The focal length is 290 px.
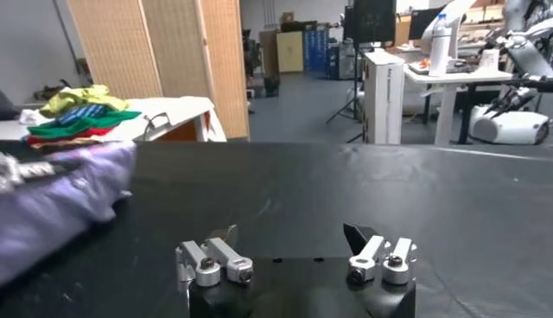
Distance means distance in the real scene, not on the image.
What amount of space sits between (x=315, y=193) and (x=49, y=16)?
15.176 feet

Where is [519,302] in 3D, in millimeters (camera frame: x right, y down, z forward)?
(221, 126, 258)

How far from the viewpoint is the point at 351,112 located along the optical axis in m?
3.812

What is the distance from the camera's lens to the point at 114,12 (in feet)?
6.932

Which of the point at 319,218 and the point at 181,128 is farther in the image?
the point at 181,128

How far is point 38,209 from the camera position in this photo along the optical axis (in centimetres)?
32.6

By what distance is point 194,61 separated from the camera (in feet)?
7.291

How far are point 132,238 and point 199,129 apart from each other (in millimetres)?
991

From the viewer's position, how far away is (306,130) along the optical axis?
3.328 meters

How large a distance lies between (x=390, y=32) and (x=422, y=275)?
1.983 m

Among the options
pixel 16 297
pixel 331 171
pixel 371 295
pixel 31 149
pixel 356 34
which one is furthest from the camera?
pixel 356 34

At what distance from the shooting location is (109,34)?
2.154 meters

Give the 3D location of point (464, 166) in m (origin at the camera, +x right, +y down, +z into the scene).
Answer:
(0.321, 0.004, 0.488)

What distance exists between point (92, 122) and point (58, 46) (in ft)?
12.812

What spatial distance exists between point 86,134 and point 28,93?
359.8 centimetres

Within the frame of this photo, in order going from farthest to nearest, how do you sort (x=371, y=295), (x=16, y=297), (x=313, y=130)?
1. (x=313, y=130)
2. (x=16, y=297)
3. (x=371, y=295)

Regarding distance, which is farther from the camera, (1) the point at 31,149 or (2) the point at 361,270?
(1) the point at 31,149

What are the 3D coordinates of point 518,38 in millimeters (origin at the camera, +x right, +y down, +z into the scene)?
(1782, -929, 2089)

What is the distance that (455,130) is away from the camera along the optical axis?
8.532 ft

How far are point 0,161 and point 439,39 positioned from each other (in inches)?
55.31

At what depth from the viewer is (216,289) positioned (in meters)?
0.137

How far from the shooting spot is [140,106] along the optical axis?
120.8 cm

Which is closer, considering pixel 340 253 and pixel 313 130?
pixel 340 253
